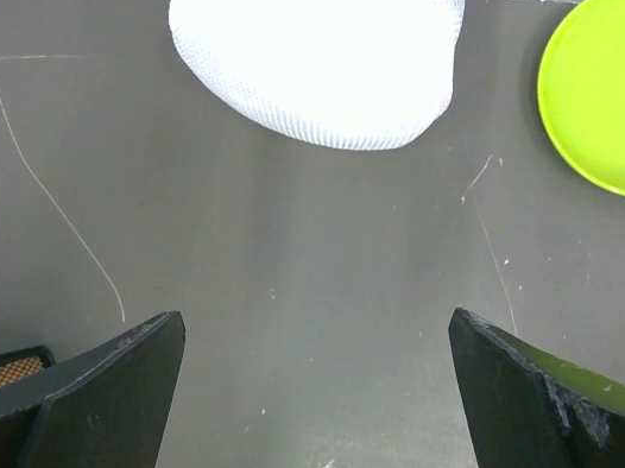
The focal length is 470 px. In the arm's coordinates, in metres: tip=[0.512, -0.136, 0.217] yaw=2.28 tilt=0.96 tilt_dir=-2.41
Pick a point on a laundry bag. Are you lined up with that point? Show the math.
Laundry bag: pixel (333, 61)
Where the gripper would land if lowered vertically: (327, 313)
Offset right in the picture ≈ 0.007 m
Offset up in the picture ≈ 0.128 m
Picture right, in the arm's axes = (cos(yaw), sin(yaw)) = (cos(2.28), sin(2.28)) = (-0.651, 0.759)
Picture up, in the arm's axes = (-sin(yaw), cos(yaw)) = (-0.759, -0.651)
Move = offset right * picture right + offset up * picture up = 0.007 * (-0.651, 0.759) + 0.128 * (-0.759, -0.651) = (-0.102, -0.078) m
Target = tip + move = (0.512, -0.136) + (-0.102, -0.078) = (0.410, -0.214) m
Length of the move = sqrt((-0.102)^2 + (-0.078)^2) = 0.128 m
Lined up (within 0.02 m)? 0.128 >= 0.02, so no
